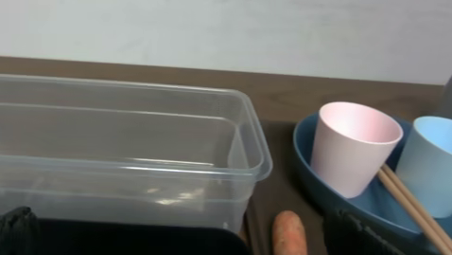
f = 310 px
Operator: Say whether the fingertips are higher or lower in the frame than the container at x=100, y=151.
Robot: Lower.
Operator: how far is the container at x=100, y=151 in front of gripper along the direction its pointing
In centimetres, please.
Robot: Roughly 23.5 centimetres.
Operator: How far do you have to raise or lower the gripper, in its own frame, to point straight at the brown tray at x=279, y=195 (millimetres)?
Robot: Down 150 millimetres.
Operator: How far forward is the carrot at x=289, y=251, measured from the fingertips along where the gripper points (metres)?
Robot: Roughly 0.101 metres.
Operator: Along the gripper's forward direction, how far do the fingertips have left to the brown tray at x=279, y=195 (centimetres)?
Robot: Roughly 18.6 centimetres.
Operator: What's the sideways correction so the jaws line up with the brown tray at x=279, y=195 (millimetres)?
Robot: Right 107 millimetres.
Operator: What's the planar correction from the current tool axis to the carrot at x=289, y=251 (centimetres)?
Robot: Right 8.8 centimetres, down 13.4 centimetres.
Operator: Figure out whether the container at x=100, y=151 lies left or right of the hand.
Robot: Left.
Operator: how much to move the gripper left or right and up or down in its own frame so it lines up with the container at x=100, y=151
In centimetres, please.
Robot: Left 9.4 centimetres, down 12.6 centimetres.
